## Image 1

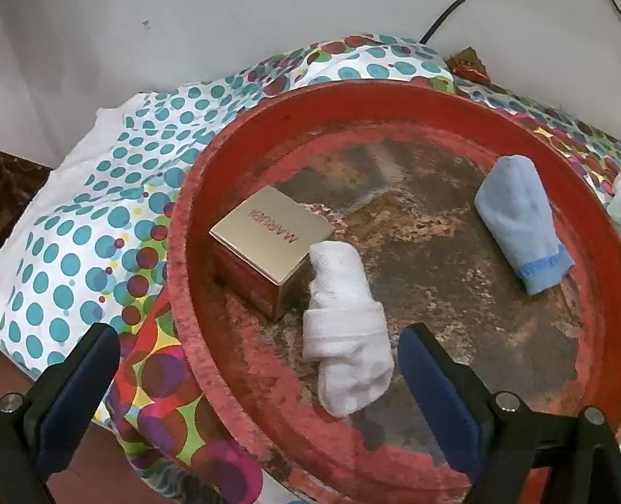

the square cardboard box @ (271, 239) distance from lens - 163 millimeters
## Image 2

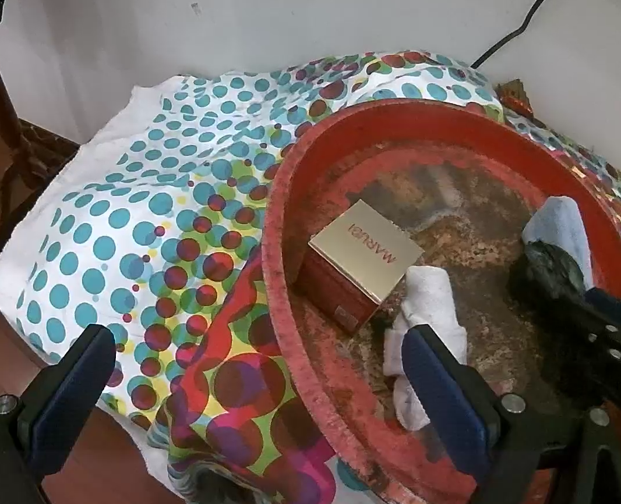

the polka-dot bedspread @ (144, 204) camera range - 329 millimeters
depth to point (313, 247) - 165 millimeters
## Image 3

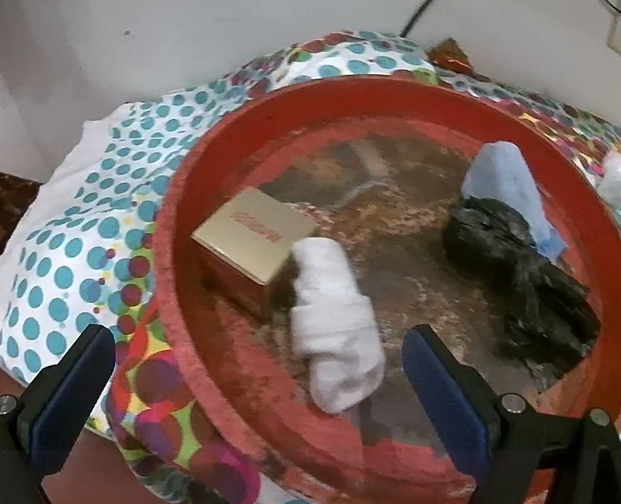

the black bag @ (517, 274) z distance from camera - 173 millimeters
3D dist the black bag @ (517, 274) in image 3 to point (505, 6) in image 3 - 377 millimeters
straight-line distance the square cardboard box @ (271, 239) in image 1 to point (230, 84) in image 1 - 442 millimeters
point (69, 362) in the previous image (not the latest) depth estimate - 75 millimeters
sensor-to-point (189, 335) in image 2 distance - 320 millimeters
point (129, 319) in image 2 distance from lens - 303 millimeters
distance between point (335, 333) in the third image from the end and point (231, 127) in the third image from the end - 155 millimeters
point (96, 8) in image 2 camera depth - 514 millimeters
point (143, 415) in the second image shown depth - 273 millimeters
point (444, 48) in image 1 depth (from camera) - 398 millimeters
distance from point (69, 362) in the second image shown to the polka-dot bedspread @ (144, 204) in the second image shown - 285 millimeters
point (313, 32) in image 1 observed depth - 435 millimeters
